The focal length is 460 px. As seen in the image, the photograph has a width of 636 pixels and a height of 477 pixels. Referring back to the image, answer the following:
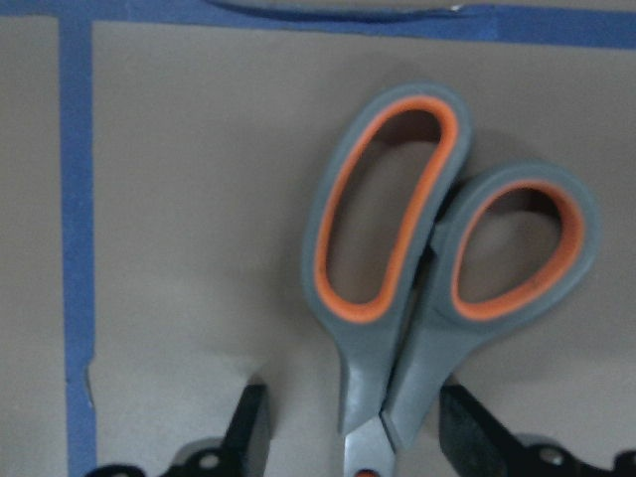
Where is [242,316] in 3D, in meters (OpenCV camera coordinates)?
(-0.024, 0.024, 0.143)

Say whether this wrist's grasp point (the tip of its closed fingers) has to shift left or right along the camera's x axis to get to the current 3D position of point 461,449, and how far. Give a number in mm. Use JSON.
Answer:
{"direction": "right", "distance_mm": 26}

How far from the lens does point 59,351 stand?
0.147 m

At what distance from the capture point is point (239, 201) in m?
0.137

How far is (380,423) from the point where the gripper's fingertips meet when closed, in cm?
2.2

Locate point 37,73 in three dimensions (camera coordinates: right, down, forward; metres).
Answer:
(-0.082, -0.049, 0.134)

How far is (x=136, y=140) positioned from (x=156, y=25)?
33 millimetres

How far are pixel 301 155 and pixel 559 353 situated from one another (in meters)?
0.099

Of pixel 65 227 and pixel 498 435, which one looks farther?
pixel 65 227

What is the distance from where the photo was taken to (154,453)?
0.152 metres

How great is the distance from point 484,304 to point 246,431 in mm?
75

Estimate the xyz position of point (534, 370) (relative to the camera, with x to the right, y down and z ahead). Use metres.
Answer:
(0.066, 0.040, 0.142)

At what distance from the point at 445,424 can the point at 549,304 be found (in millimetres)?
47

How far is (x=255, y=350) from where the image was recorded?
0.145m

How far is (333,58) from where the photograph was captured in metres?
0.130

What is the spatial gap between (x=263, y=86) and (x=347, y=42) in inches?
1.05

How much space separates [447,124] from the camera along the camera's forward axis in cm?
12.2

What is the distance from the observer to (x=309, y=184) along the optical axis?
13.6 cm

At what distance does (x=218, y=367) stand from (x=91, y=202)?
64 millimetres

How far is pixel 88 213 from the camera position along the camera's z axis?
0.140m

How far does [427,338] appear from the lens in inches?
5.20

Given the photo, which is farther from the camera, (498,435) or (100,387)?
(100,387)

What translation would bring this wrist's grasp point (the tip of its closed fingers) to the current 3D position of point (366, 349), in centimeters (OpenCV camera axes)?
(0.1, -2.6, -2.8)
